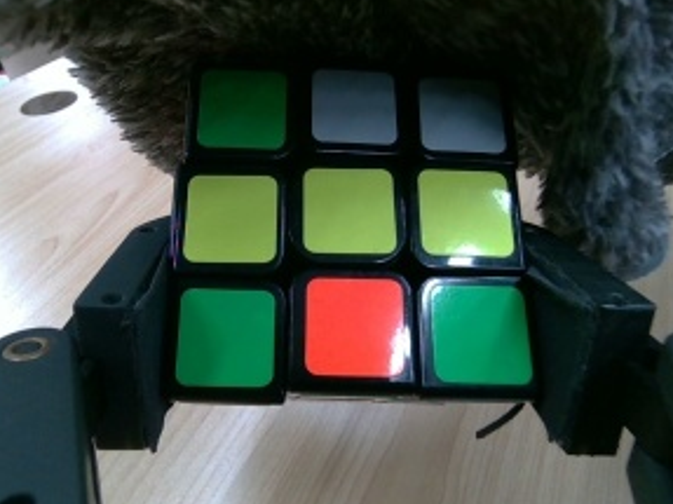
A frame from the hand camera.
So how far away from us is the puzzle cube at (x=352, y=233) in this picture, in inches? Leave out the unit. 3.4
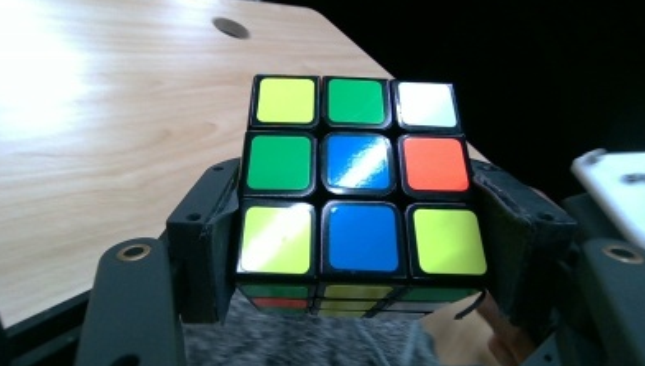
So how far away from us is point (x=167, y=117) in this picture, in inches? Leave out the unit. 11.5
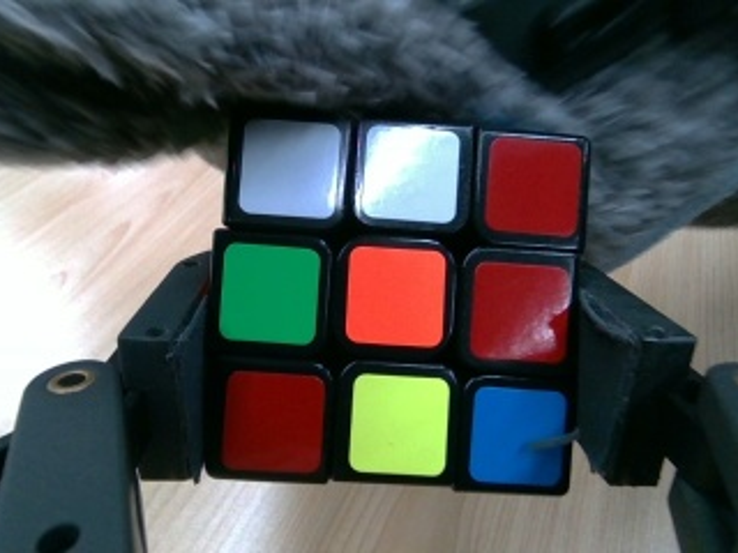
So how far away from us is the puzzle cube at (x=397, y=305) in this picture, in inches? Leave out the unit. 3.3
